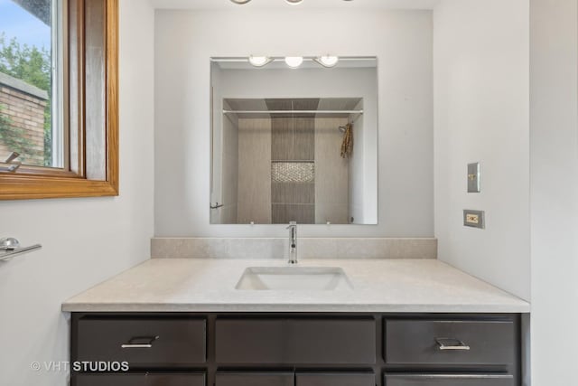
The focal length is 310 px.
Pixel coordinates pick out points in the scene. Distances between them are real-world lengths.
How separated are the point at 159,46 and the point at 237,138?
0.68m

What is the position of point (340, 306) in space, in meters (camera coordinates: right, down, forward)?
(0.17, 0.38, 1.04)

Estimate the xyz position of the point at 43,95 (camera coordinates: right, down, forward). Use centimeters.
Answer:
(-92, -37, 117)

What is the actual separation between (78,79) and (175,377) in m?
1.23

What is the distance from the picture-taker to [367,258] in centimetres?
171

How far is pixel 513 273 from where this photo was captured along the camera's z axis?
3.66 feet

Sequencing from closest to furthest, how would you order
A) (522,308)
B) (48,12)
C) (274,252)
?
(522,308)
(48,12)
(274,252)

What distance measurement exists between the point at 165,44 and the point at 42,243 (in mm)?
1259

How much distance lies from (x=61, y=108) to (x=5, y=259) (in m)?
0.70

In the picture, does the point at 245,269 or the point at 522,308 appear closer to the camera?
the point at 522,308

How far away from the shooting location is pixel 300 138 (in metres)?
1.74

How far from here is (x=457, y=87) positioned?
1490mm

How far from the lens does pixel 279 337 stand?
3.44ft

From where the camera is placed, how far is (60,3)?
1273 mm

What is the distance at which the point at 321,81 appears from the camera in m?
1.75

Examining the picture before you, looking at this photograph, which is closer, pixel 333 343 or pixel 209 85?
pixel 333 343

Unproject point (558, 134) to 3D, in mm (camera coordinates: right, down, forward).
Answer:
(890, -194, 1029)

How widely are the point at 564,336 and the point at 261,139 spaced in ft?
4.90

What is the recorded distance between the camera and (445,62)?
161 cm

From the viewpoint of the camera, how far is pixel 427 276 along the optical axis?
4.51 feet

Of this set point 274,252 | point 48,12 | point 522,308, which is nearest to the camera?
point 522,308

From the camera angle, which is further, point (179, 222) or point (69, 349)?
point (179, 222)

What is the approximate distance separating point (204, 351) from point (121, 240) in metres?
0.69
